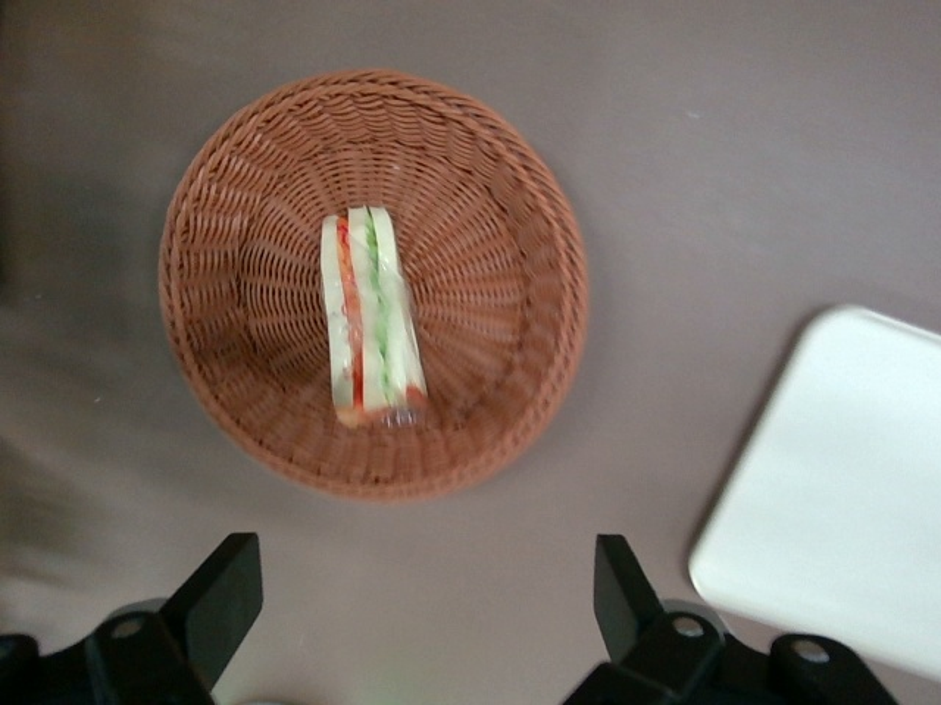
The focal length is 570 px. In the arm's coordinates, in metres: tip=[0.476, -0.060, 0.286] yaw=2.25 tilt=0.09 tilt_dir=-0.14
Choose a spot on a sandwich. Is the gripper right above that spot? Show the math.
Sandwich: at (369, 317)
Going straight down, the gripper lands at: (479, 348)
Offset right in the picture ≈ -0.064 m
Offset up in the picture ≈ 0.036 m
Picture right, in the arm's axes = (cos(yaw), sin(yaw)) = (cos(2.25), sin(2.25)) = (-0.628, 0.778)
Picture up, in the arm's axes = (-sin(yaw), cos(yaw)) = (-0.778, -0.628)
Move = offset right × picture right + offset up × picture up = -0.064 × (-0.628, 0.778) + 0.036 × (-0.778, -0.628) = (0.012, -0.072) m
Target = tip + move = (0.476, -0.060) + (0.012, -0.072) = (0.488, -0.132) m
Distance to move = √(0.012² + (-0.072)²) = 0.073 m
Lined up (within 0.02 m)? 0.073 ≥ 0.02, so no
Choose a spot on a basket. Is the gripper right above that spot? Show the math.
Basket: at (500, 175)
Going straight down, the gripper lands at: (479, 348)
Offset right in the picture ≈ 0.017 m
Offset up in the picture ≈ 0.123 m
Picture right, in the arm's axes = (cos(yaw), sin(yaw)) = (cos(2.25), sin(2.25)) = (-0.628, 0.778)
Picture up, in the arm's axes = (-sin(yaw), cos(yaw)) = (-0.778, -0.628)
Move = offset right × picture right + offset up × picture up = 0.017 × (-0.628, 0.778) + 0.123 × (-0.778, -0.628) = (-0.106, -0.064) m
Target = tip + move = (0.476, -0.060) + (-0.106, -0.064) = (0.370, -0.124) m
Distance to move = √((-0.106)² + (-0.064)²) = 0.124 m
Lined up (within 0.02 m)? 0.124 ≥ 0.02, so no
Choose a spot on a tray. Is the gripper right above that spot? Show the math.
Tray: at (838, 485)
Going straight down, the gripper lands at: (479, 348)
Offset right in the picture ≈ 0.287 m
Offset up in the picture ≈ -0.115 m
Picture right, in the arm's axes = (cos(yaw), sin(yaw)) = (cos(2.25), sin(2.25)) = (-0.628, 0.778)
Picture up, in the arm's axes = (-sin(yaw), cos(yaw)) = (-0.778, -0.628)
Move = offset right × picture right + offset up × picture up = 0.287 × (-0.628, 0.778) + (-0.115) × (-0.778, -0.628) = (-0.091, 0.296) m
Target = tip + move = (0.476, -0.060) + (-0.091, 0.296) = (0.385, 0.236) m
Distance to move = √((-0.091)² + 0.296²) = 0.310 m
Lined up (within 0.02 m)? 0.310 ≥ 0.02, so no
